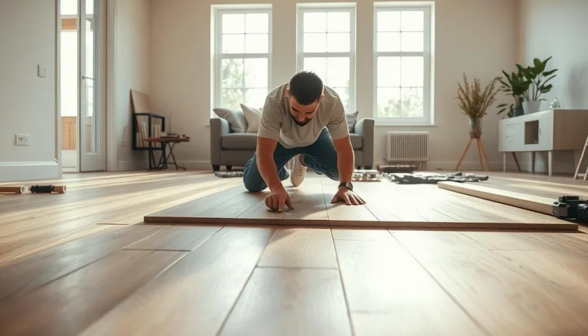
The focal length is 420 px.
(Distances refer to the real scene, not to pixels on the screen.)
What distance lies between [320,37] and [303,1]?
0.66m

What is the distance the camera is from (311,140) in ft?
7.81

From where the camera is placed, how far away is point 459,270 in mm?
928

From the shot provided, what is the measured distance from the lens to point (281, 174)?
290 centimetres

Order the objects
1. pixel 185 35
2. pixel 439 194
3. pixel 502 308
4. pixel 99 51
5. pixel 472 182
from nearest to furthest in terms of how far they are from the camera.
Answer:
pixel 502 308, pixel 439 194, pixel 472 182, pixel 99 51, pixel 185 35

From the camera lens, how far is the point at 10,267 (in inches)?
36.2

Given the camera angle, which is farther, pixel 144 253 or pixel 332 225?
pixel 332 225

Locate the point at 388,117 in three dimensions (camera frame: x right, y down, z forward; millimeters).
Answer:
(1602, -846, 7164)

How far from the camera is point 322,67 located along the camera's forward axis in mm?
7255

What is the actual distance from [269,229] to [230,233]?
0.45 feet

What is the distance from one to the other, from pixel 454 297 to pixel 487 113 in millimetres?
6958

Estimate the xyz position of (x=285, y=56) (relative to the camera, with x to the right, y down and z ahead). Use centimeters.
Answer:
(-15, -187, 711)

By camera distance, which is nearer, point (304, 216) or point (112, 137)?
point (304, 216)

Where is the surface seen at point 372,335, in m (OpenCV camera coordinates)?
(0.10, 0.22, 0.57)

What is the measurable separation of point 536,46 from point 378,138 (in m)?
2.67

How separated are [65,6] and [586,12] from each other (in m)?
7.50

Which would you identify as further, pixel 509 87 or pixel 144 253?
pixel 509 87

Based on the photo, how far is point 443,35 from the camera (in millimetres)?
6934

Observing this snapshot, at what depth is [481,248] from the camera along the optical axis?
3.84 feet

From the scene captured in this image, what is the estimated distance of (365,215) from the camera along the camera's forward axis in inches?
65.0

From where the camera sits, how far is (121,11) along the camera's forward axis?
620 centimetres

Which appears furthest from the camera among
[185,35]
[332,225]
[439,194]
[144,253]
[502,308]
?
[185,35]

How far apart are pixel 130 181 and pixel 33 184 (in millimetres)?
748
